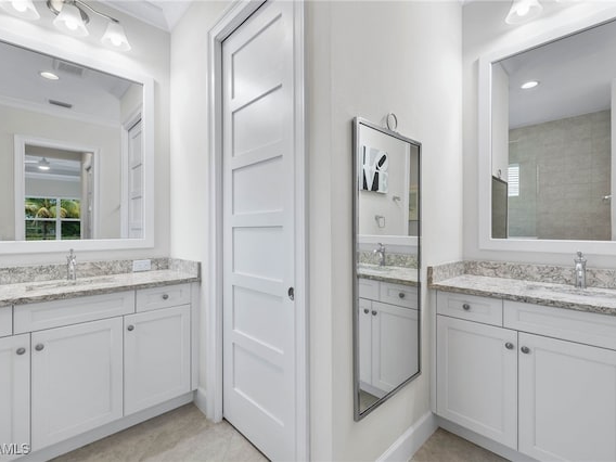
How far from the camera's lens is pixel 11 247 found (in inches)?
72.1

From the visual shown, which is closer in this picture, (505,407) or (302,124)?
(302,124)

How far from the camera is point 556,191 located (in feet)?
6.30

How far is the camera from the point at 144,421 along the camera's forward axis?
77.9 inches

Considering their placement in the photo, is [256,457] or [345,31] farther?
[256,457]

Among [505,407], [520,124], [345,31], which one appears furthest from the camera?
[520,124]

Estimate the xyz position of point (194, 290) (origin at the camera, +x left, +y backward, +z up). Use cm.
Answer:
(79, -214, -41)

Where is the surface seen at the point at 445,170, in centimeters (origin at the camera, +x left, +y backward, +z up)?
(-89, -204, 39)

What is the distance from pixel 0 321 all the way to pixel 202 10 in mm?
2175

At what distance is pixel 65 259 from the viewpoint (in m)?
2.03

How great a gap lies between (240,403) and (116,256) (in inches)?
54.2

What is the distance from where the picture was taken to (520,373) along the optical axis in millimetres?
1601

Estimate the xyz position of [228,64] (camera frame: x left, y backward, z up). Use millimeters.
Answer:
(506, -1945, 1054)

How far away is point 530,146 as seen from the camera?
2010 millimetres

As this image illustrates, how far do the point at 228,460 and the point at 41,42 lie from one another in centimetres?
275

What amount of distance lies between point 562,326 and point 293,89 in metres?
1.68

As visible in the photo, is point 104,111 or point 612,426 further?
point 104,111

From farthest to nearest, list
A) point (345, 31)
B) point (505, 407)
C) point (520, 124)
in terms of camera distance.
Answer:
point (520, 124)
point (505, 407)
point (345, 31)

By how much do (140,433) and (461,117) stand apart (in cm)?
296

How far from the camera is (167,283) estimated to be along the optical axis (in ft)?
6.52

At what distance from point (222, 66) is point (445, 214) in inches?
68.5

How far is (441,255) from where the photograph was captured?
202 cm

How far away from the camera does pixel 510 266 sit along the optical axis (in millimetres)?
2049
